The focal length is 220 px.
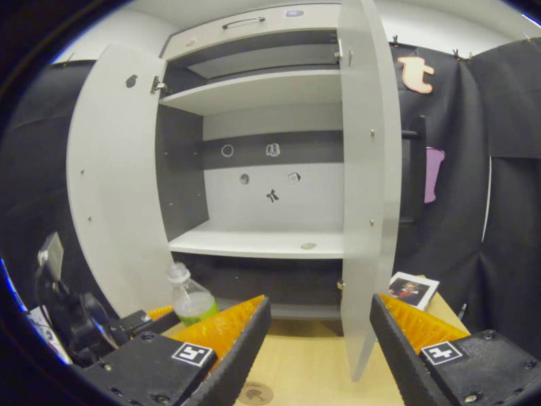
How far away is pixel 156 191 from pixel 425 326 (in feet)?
1.91

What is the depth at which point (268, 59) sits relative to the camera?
590 mm

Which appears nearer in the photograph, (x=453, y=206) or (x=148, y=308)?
(x=148, y=308)

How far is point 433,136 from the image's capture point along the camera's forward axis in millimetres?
753

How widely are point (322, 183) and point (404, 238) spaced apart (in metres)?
0.60

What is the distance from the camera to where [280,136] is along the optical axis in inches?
24.68

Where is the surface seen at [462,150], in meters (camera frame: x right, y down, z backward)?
(0.884, -0.311, -0.703)

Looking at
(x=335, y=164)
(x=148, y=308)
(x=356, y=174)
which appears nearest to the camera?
(x=356, y=174)

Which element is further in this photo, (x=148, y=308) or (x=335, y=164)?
(x=335, y=164)

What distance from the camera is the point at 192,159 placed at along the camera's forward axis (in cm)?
65.2

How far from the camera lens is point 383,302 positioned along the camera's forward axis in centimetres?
11.6

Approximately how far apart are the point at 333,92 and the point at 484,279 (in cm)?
123.0

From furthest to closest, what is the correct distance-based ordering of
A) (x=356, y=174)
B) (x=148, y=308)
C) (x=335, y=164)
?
(x=335, y=164) → (x=148, y=308) → (x=356, y=174)

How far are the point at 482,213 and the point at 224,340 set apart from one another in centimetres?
121.7

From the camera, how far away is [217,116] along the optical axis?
0.67m

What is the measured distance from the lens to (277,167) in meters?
0.65

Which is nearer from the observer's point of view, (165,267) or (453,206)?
(165,267)

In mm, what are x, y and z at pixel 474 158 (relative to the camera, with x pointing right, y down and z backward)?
(955, -276, -677)

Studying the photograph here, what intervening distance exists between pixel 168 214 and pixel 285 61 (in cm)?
66.1

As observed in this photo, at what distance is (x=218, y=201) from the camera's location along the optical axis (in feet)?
2.38

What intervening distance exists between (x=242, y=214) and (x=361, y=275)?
1.672ft

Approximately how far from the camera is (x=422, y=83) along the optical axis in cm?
71.9

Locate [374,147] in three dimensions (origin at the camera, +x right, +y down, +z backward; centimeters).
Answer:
(9.4, -6.1, -18.1)
